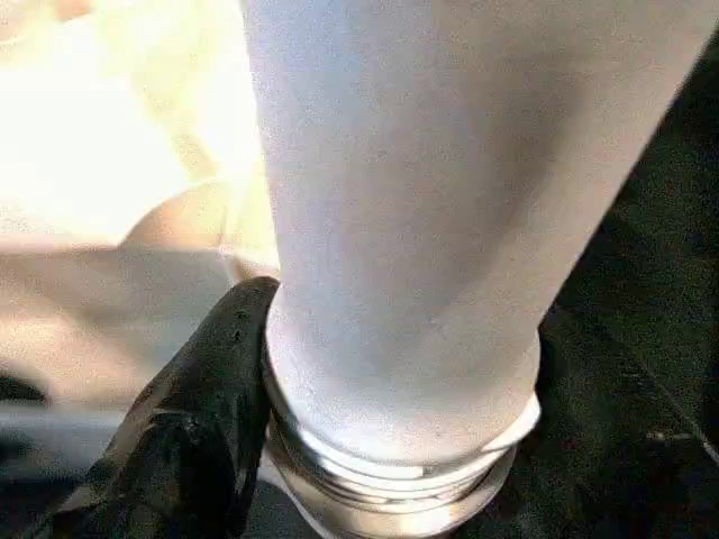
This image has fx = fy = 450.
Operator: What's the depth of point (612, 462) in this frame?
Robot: Point (612, 462) sits about 64 millimetres away.
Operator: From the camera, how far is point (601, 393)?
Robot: Approximately 69 millimetres.
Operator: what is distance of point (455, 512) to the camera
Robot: 77 millimetres.
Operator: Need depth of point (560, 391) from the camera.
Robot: The depth is 73 millimetres.
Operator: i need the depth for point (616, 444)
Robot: The depth is 65 millimetres.
